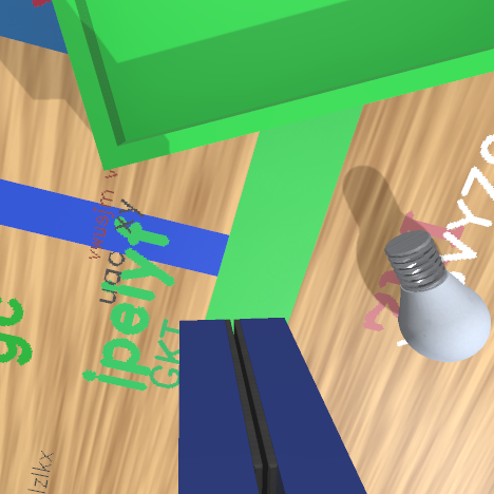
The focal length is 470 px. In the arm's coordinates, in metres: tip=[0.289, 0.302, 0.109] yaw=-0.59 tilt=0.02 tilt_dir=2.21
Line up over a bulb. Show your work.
Bulb: at (435, 302)
Going straight down, the gripper lands at: (218, 262)
Error right in the picture ≈ 0.064 m
Error up in the picture ≈ -0.007 m
Picture right, in the arm's axes = (cos(yaw), sin(yaw)) = (cos(-0.59), sin(-0.59)) = (0.831, -0.556)
Picture up, in the arm's axes = (-sin(yaw), cos(yaw)) = (0.556, 0.831)
Move = error right · picture right + error up · picture up = 0.064 · (0.831, -0.556) + (-0.007) · (0.556, 0.831) = (0.049, -0.041) m
New position = tip + move = (0.289, 0.302) + (0.049, -0.041) = (0.338, 0.261) m
Distance to move = √(0.049² + (-0.041)²) = 0.064 m
Lined up before the move (within 0.02 m)? 0.064 ≥ 0.02, so no
